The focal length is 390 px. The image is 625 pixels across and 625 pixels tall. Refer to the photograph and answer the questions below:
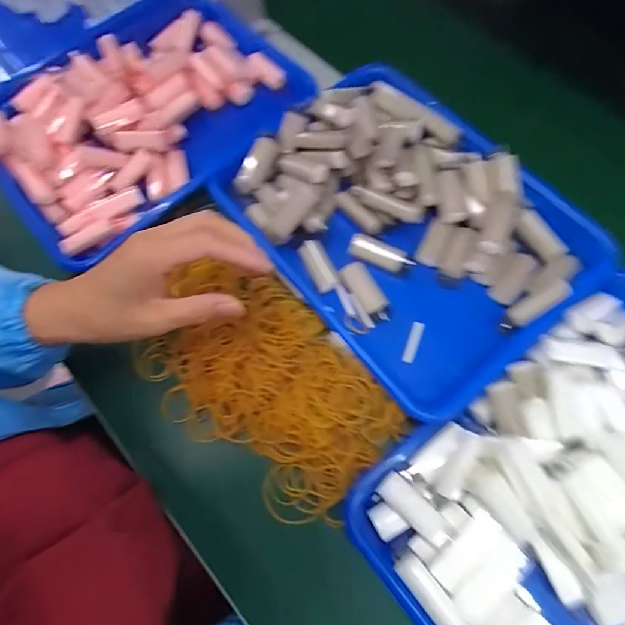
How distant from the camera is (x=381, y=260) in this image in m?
0.383

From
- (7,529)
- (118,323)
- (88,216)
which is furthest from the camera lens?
(88,216)

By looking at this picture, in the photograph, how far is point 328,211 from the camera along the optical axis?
1.290 ft

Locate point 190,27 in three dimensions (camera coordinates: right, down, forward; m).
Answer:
(-0.147, -0.344, 0.470)

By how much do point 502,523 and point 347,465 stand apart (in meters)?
0.119

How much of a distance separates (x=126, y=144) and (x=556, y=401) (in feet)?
1.538

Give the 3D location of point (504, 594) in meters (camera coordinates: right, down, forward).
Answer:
(0.135, 0.198, 0.278)

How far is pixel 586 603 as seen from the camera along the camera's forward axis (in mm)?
283

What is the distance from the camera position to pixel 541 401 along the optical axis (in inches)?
12.21

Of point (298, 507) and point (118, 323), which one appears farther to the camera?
point (298, 507)

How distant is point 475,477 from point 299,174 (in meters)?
0.309

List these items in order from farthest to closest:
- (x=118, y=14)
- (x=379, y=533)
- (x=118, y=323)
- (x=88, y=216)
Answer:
(x=118, y=14)
(x=88, y=216)
(x=379, y=533)
(x=118, y=323)

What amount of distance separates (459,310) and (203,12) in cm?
46.7

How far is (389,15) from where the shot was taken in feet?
4.854

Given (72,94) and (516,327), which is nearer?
(516,327)

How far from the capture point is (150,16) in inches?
18.53

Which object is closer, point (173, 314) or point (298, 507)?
point (173, 314)

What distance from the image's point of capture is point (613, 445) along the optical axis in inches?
11.80

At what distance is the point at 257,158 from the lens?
0.403 metres

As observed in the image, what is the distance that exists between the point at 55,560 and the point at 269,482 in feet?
0.549

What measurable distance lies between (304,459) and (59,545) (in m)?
0.178

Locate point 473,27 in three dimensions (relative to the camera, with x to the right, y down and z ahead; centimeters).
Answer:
(26.8, -47.4, 65.5)

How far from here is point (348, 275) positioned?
0.375 m
